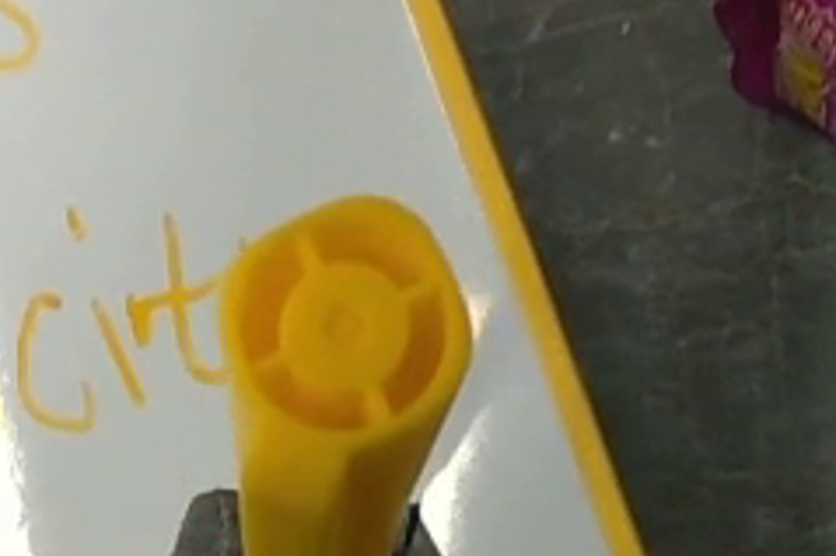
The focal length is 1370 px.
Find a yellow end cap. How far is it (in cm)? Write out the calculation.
Position in the image: (341, 309)
Edge pixels: (235, 420), (451, 402)
Size in the image = sqrt((451 - 235)^2 + (420 - 402)^2) = 217 px
Actual size ≈ 1.1 cm
Distance from the camera = focal length * actual size / size in the image = 1370 * 1.1 / 217 = 6.9 cm
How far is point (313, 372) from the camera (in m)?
0.068
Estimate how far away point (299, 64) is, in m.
0.250
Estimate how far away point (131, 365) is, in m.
0.272
